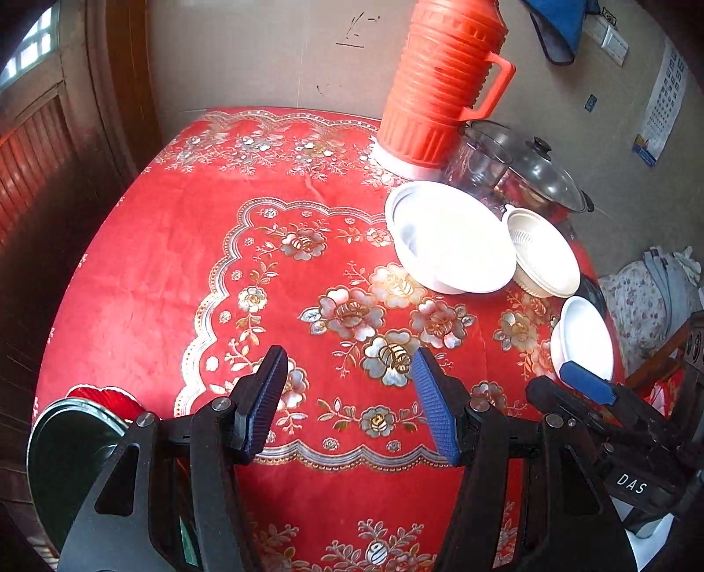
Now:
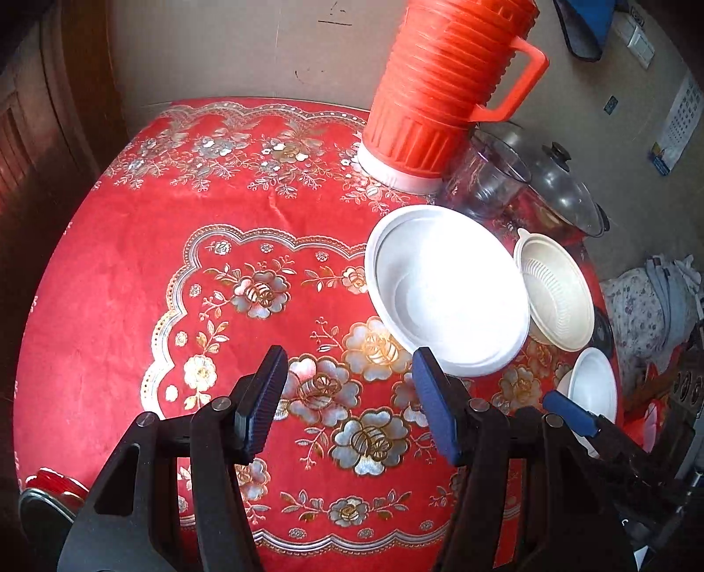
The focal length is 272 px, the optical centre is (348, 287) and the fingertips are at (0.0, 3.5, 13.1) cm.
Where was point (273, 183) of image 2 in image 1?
[307, 171]
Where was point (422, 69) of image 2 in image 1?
[421, 82]
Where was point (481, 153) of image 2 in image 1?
[471, 145]
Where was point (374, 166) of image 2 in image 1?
[387, 160]
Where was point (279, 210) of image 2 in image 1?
[314, 189]
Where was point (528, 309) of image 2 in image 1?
[516, 257]
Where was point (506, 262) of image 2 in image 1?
[494, 224]
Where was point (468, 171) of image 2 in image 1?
[461, 159]
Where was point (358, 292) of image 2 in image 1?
[379, 245]
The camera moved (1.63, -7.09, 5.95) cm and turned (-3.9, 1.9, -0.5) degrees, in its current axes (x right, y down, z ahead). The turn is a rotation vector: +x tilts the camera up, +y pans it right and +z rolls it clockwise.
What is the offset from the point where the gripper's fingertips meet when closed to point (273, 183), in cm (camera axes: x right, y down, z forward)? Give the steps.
Same point in image 1: (307, 171)
Lens distortion: too large to triangulate
Estimated depth ≈ 27.6 cm
Right of the camera ≈ -8.4 cm
Down from the camera ≈ -11.5 cm
Offset = (right, down, depth) - fingertips = (-8.4, -11.5, 27.6) - (0.0, 3.5, 13.1) = (-8.4, -15.0, 14.5) cm
Between the fingers? no
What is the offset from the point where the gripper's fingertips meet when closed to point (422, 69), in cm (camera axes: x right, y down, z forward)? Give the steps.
Same point in image 1: (421, 82)
Lens distortion: too large to triangulate
Estimated depth ≈ 18.6 cm
Right of the camera ≈ 6.8 cm
Down from the camera ≈ -20.4 cm
Offset = (right, down, depth) - fingertips = (6.8, -20.4, 18.6) - (0.0, 3.5, 13.1) = (6.8, -23.9, 5.5) cm
Between the fingers? no
